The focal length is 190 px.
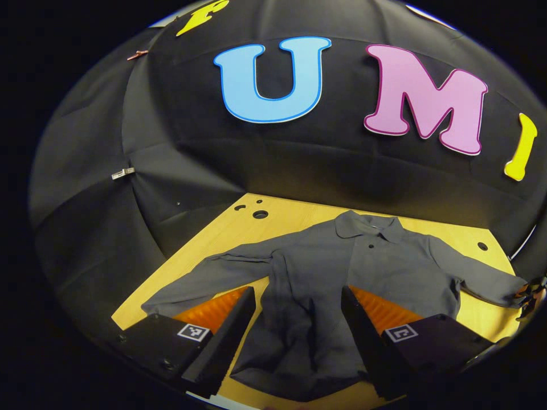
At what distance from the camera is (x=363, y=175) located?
478 mm

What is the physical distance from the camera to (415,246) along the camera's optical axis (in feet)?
1.242

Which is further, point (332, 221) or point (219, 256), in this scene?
point (332, 221)

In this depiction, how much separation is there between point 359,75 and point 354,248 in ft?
1.617

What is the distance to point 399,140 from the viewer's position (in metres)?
0.349

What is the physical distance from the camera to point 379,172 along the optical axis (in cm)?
44.6

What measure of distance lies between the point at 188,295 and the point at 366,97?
2.099 feet

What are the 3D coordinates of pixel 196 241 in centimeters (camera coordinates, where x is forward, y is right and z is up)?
(52.6, -24.4, -12.5)

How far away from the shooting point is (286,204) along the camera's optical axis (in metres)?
0.685

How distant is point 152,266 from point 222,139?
0.705m

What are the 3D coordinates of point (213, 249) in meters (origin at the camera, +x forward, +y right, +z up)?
(0.483, -0.171, -0.140)

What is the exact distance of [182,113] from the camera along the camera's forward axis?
21.63 inches

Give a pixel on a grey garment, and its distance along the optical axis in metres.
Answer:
[356, 273], 0.348 metres

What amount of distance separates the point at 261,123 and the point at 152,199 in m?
0.580

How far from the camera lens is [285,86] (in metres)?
0.373

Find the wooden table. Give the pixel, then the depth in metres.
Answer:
[288, 219], 0.594 metres

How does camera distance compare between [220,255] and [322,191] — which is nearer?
[220,255]

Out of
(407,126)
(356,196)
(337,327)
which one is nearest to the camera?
(337,327)

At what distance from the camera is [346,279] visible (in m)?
0.339
